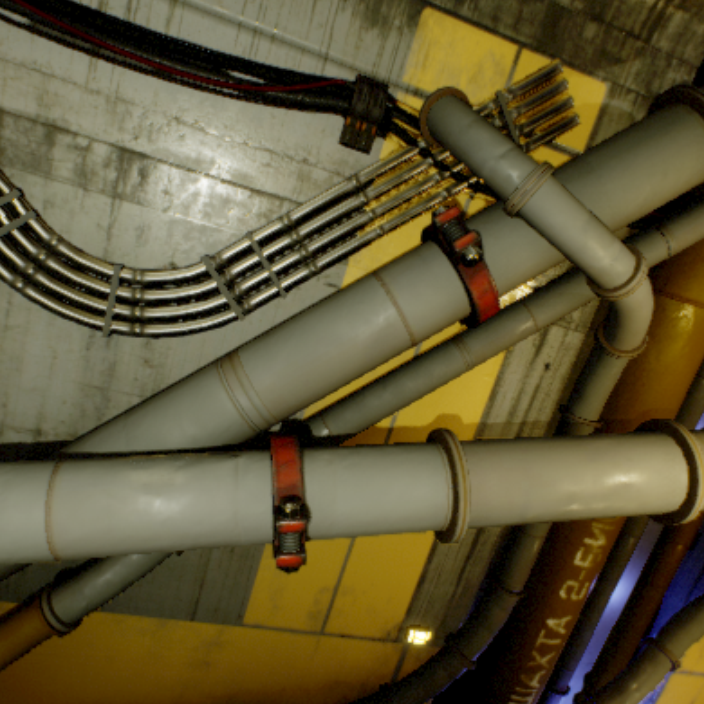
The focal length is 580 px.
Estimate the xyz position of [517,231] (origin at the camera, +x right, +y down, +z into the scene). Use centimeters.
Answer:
(91, -65, 320)

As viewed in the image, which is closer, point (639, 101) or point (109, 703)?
point (639, 101)

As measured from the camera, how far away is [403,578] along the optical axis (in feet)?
15.2

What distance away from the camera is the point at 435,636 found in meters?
4.86

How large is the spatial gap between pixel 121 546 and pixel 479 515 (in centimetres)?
184

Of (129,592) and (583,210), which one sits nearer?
(583,210)

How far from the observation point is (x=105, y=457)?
117 inches

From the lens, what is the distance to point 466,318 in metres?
3.54

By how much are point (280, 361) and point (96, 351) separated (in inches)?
52.2

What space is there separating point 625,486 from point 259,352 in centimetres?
220

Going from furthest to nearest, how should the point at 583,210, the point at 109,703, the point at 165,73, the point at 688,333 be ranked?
the point at 109,703 > the point at 688,333 > the point at 165,73 > the point at 583,210

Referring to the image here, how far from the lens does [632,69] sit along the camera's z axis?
3.78m

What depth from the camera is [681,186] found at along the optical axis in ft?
10.9

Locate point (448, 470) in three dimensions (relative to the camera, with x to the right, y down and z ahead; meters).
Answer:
(0.52, 0.64, 3.07)

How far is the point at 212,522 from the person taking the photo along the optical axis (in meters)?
2.82

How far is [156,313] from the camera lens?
3608mm

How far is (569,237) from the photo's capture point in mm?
3052

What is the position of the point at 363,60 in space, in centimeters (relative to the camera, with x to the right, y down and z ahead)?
(7, -171, 349)

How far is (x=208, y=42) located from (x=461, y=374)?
2.46 m

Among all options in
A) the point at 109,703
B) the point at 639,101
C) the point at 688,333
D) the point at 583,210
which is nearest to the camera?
the point at 583,210

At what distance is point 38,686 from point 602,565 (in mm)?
4557

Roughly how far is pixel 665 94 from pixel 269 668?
16.3 feet

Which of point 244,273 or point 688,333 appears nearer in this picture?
point 244,273
